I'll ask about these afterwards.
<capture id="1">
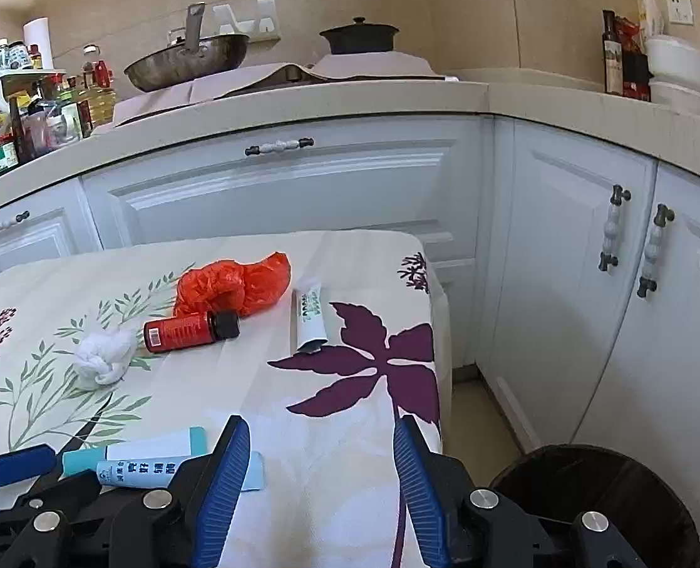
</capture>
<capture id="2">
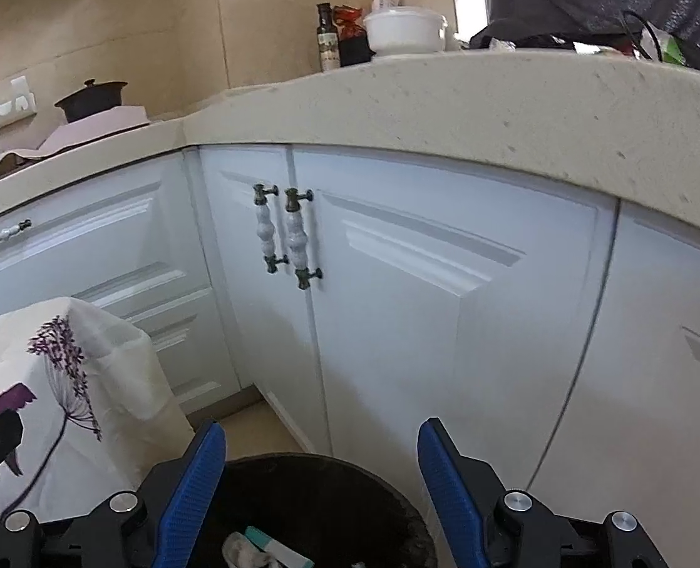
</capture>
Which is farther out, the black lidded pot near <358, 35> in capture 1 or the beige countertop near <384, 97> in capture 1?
black lidded pot
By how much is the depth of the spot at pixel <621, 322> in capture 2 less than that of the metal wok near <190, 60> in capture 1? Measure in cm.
52.7
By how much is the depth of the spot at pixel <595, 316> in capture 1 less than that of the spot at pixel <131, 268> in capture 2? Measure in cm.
21.3
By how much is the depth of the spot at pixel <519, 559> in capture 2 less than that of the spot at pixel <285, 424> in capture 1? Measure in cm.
14.5
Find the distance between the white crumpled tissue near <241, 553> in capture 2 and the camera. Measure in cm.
35.0
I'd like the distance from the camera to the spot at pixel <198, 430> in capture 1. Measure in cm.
19.3
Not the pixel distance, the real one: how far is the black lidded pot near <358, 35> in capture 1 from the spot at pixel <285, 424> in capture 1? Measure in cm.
91.7
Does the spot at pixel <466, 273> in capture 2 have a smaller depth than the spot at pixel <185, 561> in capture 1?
no
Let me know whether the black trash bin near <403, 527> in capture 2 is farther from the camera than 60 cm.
no
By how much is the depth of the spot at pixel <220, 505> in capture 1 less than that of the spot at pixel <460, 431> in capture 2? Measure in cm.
24.3
